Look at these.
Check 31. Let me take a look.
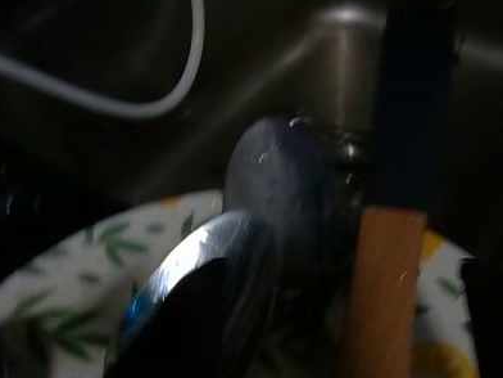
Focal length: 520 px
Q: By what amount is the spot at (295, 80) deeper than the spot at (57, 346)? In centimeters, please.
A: 44.6
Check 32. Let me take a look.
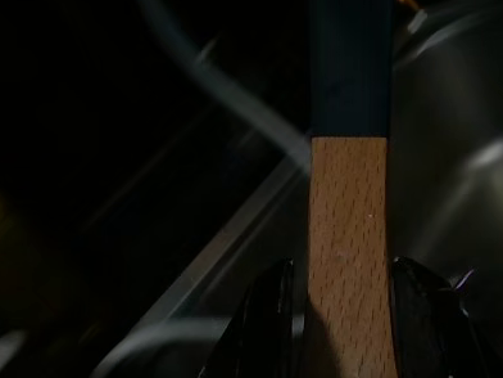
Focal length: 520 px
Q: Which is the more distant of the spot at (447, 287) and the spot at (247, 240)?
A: spot at (247, 240)
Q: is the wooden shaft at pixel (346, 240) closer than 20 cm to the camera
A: Yes.
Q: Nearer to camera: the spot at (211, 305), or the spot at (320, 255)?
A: spot at (320, 255)
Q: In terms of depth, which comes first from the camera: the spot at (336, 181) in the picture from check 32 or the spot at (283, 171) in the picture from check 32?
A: spot at (336, 181) in the picture from check 32
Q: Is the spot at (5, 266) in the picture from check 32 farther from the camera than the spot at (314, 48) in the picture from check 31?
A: No.
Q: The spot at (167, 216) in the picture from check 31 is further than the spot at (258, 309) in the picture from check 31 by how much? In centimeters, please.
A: 7.1
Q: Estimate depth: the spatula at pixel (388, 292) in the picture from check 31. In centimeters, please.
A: 13.7
